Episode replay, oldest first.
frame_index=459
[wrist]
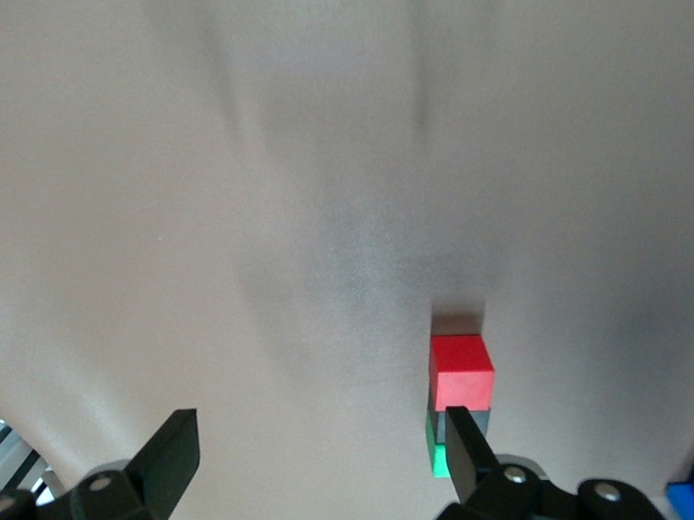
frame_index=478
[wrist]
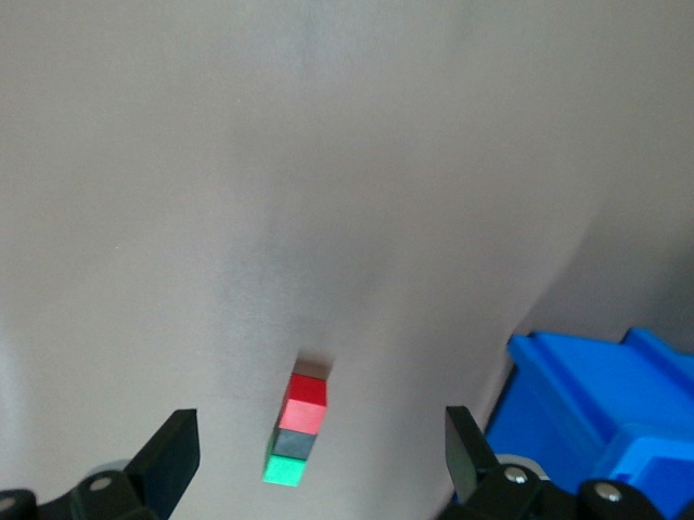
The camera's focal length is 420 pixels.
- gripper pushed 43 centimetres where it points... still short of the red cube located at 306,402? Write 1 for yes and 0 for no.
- 0
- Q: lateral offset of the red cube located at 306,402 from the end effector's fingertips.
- Just about 2.5 centimetres to the left.
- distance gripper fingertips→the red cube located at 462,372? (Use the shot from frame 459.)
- Something like 12.4 centimetres.
